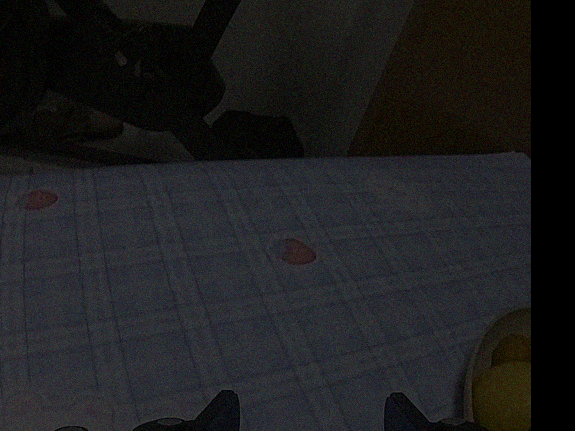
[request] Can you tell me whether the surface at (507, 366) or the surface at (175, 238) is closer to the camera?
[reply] the surface at (507, 366)
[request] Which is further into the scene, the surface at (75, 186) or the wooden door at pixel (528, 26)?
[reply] the wooden door at pixel (528, 26)
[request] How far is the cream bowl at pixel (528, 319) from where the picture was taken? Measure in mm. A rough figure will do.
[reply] 257 millimeters
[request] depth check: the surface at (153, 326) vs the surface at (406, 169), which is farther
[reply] the surface at (406, 169)
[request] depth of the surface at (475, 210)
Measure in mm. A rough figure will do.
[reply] 383 millimeters
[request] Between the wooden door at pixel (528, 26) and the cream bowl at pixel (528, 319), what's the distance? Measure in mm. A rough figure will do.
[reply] 367 millimeters
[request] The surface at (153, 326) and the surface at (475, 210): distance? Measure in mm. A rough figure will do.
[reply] 303 millimeters
